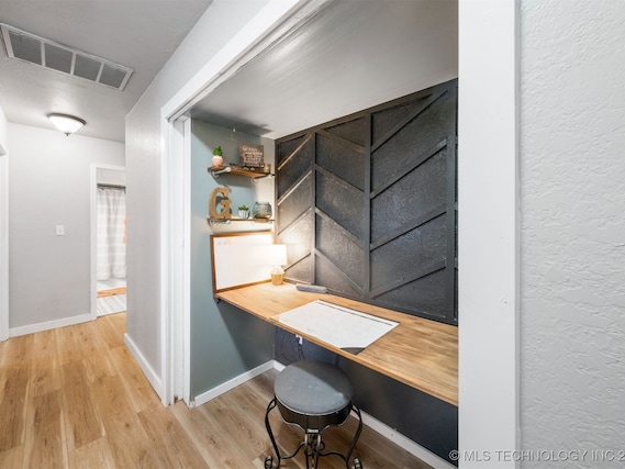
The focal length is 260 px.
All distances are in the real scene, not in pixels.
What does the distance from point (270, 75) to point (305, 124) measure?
26.5 inches

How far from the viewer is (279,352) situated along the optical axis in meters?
2.31

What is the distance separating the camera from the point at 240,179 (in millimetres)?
2106

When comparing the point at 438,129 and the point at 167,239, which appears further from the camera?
the point at 167,239

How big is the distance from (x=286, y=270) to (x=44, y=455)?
179 cm

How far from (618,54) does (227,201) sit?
1.90m

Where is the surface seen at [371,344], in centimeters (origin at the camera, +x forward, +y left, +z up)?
(116, -25, -48)

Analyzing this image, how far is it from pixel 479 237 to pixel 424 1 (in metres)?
0.94

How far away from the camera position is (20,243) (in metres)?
2.77

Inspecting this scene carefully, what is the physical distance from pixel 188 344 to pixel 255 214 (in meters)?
1.07

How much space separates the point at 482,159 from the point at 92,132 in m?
4.01

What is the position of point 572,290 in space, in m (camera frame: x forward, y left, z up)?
(0.45, -0.42, -0.09)

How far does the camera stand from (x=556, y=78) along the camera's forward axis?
0.46 m

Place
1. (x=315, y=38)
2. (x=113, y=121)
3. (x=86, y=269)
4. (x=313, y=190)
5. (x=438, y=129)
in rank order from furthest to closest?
(x=86, y=269), (x=113, y=121), (x=313, y=190), (x=438, y=129), (x=315, y=38)

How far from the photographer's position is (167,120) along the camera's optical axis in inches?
67.2

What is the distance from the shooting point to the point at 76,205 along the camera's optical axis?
3.11 meters

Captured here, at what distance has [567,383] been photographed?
46cm

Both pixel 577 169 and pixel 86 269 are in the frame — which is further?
pixel 86 269

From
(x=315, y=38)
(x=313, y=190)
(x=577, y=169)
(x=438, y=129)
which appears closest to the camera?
(x=577, y=169)

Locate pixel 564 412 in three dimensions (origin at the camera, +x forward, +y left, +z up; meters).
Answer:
(0.46, -0.42, -0.30)

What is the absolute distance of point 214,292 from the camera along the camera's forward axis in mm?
1896

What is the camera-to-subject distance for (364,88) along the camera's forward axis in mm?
1510
